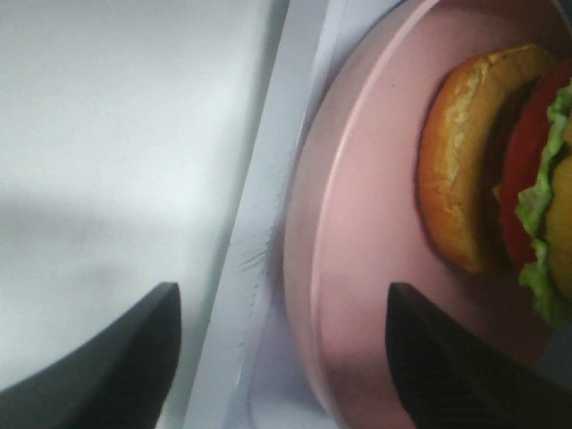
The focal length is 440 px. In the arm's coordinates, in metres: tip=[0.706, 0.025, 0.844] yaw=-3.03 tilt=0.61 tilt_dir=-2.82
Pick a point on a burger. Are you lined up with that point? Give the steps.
Burger: at (464, 152)
Spot straight below the gripper: (162, 226)
Gap right in the image ≈ 0.114 m
Gap up in the image ≈ 0.031 m
Image right, in the arm's axes = (cos(yaw), sin(yaw)) = (cos(-3.03), sin(-3.03)) = (-0.994, -0.111)
Image up, in the arm's axes = (-sin(yaw), cos(yaw)) = (0.111, -0.994)
Move = gap right * image right + gap up * image up = 0.114 * (-0.994, -0.111) + 0.031 * (0.111, -0.994) = (-0.110, -0.043) m
Target = tip + move = (0.706, 0.025) + (-0.110, -0.043) = (0.596, -0.018) m
Length of the move = sqrt((-0.110)^2 + (-0.043)^2) = 0.118 m
Lined up (within 0.02 m)? 0.118 >= 0.02, so no
